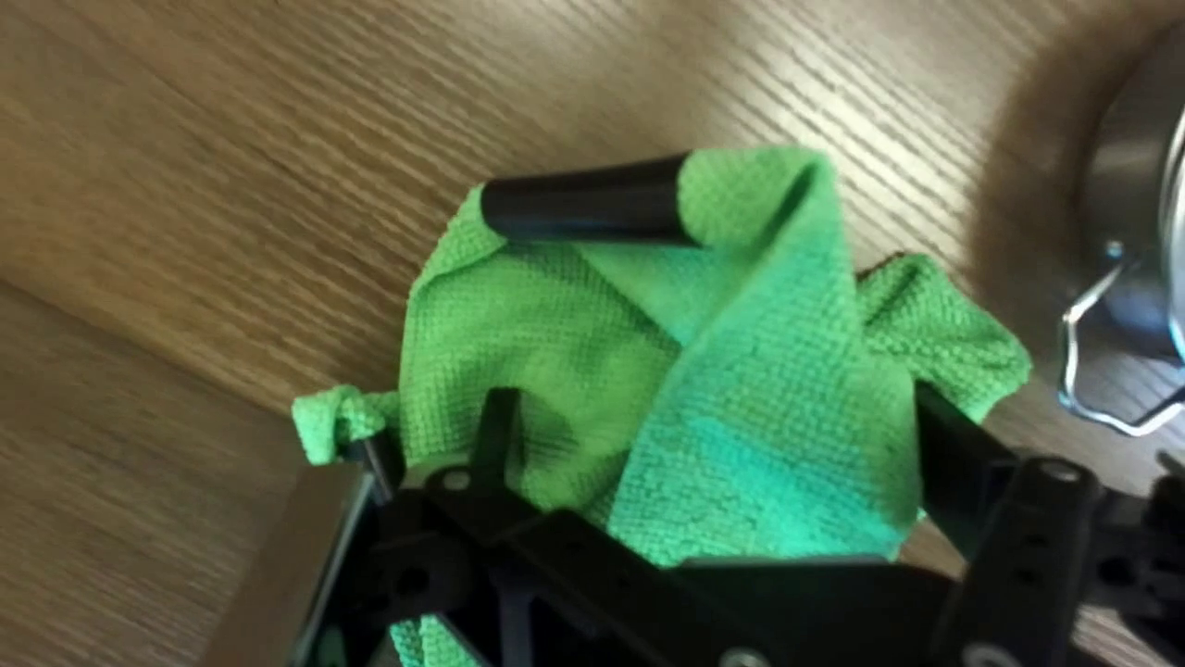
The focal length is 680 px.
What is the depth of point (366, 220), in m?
0.155
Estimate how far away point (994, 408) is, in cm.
17.0
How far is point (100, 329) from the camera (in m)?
0.157
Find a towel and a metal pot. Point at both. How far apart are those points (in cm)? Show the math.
Towel: at (714, 367), depth ≈ 13.4 cm
Metal pot: at (1133, 186), depth ≈ 14.1 cm
Offset in the image plane ≈ 9.5 cm
Depth offset = 14.1 - 13.4 = 0.7 cm
Total distance = √(offset in the image plane² + depth offset²) = √(9.5² + 0.7²) = 9.5 cm
